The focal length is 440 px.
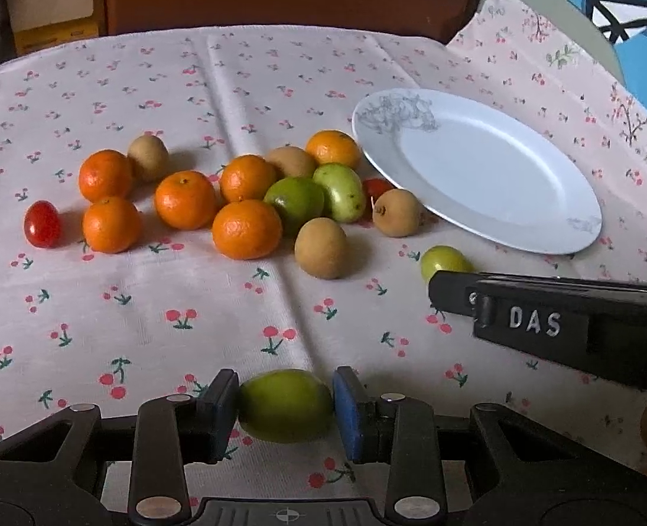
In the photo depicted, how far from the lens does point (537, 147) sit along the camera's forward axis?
0.35 meters

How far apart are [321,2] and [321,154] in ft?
0.96

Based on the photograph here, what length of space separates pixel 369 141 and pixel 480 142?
11.9 cm

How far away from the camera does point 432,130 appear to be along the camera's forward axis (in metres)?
0.34

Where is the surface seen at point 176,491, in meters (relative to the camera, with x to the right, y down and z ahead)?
(-0.024, 0.038, 0.063)

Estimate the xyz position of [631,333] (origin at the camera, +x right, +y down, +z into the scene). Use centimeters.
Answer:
(6.8, 1.5, 7.9)

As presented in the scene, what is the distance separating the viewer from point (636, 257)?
29.1cm

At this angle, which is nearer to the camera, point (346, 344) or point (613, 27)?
point (346, 344)

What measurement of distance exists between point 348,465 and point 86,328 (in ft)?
0.42

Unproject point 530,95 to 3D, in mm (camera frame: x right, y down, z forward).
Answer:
(237, -189, 437)

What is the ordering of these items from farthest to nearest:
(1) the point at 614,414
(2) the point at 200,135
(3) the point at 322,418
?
(2) the point at 200,135
(1) the point at 614,414
(3) the point at 322,418

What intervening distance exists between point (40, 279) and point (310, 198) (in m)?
0.15

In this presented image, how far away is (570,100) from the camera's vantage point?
15.50 inches

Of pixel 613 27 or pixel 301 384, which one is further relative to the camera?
pixel 613 27

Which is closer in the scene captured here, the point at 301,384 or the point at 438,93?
the point at 301,384

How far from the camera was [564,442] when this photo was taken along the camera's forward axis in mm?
77

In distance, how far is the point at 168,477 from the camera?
0.07 meters

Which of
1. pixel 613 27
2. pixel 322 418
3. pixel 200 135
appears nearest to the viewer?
pixel 322 418

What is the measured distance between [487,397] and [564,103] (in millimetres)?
365

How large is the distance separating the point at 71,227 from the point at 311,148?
15.1 cm

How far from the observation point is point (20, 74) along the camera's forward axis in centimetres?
32.1

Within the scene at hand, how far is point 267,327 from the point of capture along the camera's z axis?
0.20 metres

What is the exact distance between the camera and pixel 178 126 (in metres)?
0.29
